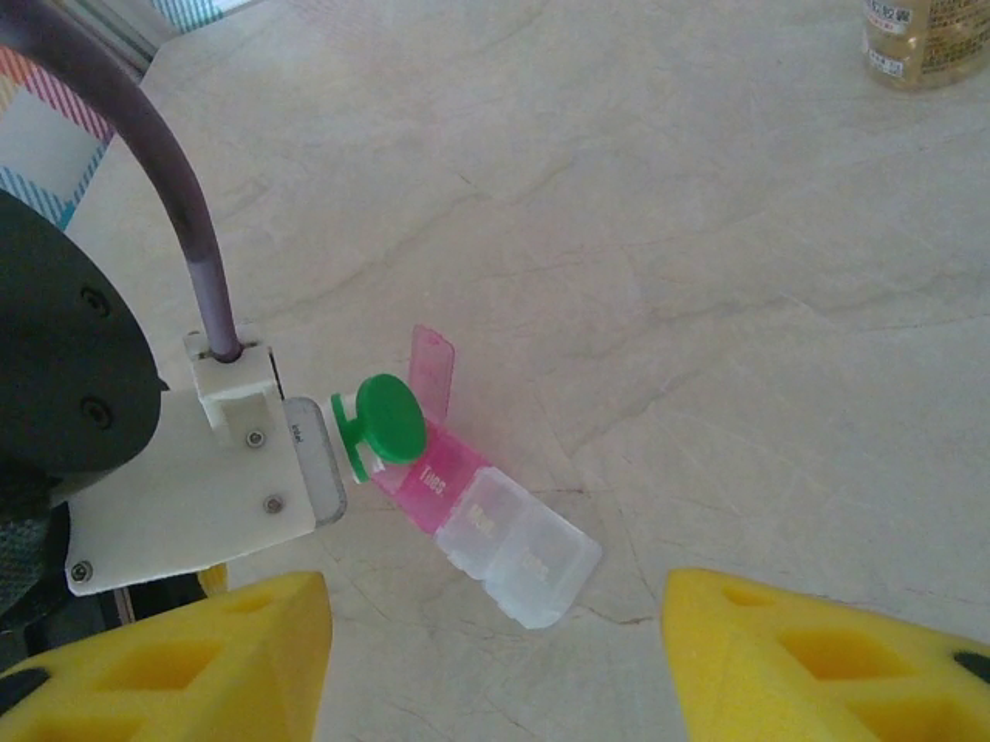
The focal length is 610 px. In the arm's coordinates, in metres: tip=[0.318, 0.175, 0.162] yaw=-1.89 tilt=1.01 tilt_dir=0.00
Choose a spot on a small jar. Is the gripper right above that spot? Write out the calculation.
Small jar: at (919, 42)
Going straight down, the gripper lands at: (693, 646)
Error right in the picture: about 0.122 m
Error up in the picture: about 0.201 m
Picture right, in the arm's axes = (cos(yaw), sin(yaw)) = (cos(-1.89), sin(-1.89)) = (-0.314, -0.949)
Picture up, in the arm's axes = (-sin(yaw), cos(yaw)) = (0.949, -0.314)
Move = error right * picture right + error up * picture up = 0.122 * (-0.314, -0.949) + 0.201 * (0.949, -0.314) = (0.152, -0.179) m
New position = tip + move = (0.318, 0.175) + (0.152, -0.179) = (0.470, -0.004) m
Length of the move = sqrt(0.152^2 + (-0.179)^2) = 0.235 m
Lined up (within 0.02 m)? 0.235 >= 0.02, so no
